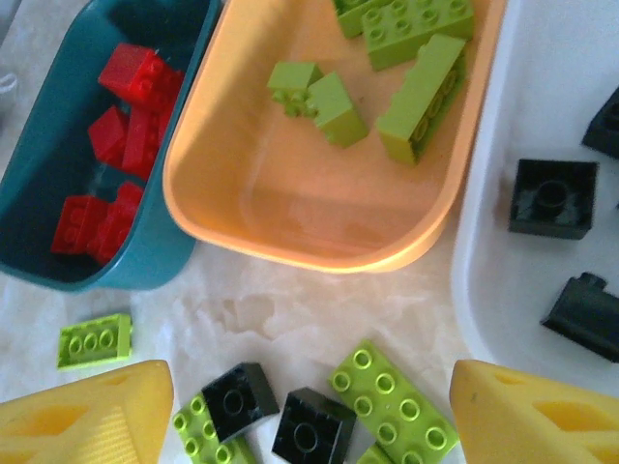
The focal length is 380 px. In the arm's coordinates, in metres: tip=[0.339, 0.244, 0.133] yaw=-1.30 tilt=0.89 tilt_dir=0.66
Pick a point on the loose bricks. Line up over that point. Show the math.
Loose bricks: pixel (392, 396)
Going straight down, the gripper lands at: (405, 376)
Gap right in the picture ≈ -0.007 m
Gap up in the picture ≈ -0.009 m
Picture right, in the arm's axes = (cos(yaw), sin(yaw)) = (cos(-1.30), sin(-1.30)) = (0.267, -0.964)
Picture up, in the arm's axes = (-sin(yaw), cos(yaw)) = (0.964, 0.267)
Move = gap right × picture right + gap up × picture up = -0.007 × (0.267, -0.964) + (-0.009) × (0.964, 0.267) = (-0.011, 0.004) m
New position = tip + move = (0.339, 0.244) + (-0.011, 0.004) = (0.328, 0.248) m
Length of the move = √((-0.011)² + 0.004²) = 0.012 m
Lined up before the move (within 0.02 m)? 0.012 < 0.02, so yes
